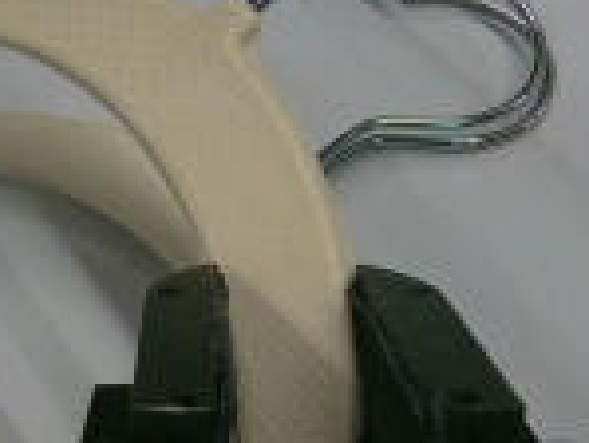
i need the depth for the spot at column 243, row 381 9.2 cm.
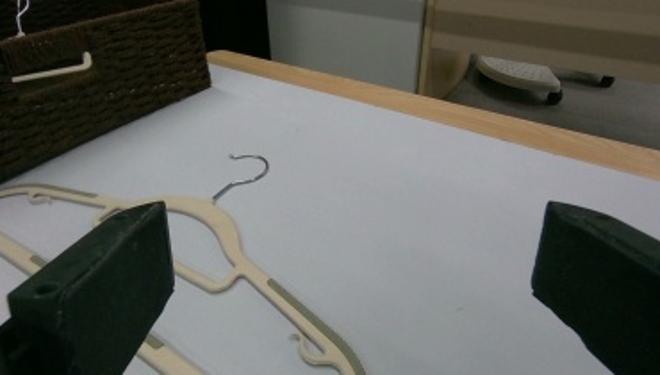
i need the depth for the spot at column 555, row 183 35.0 cm.
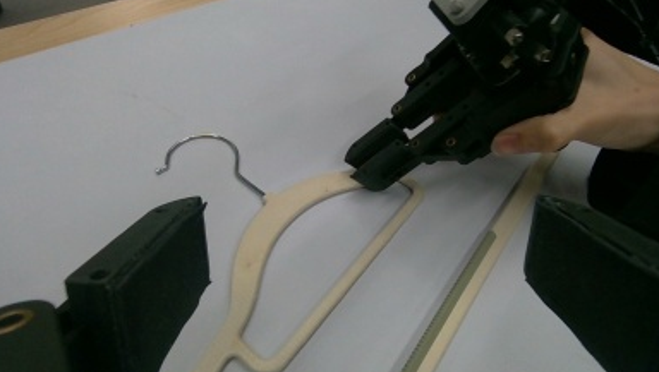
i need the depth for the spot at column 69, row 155 24.0 cm.
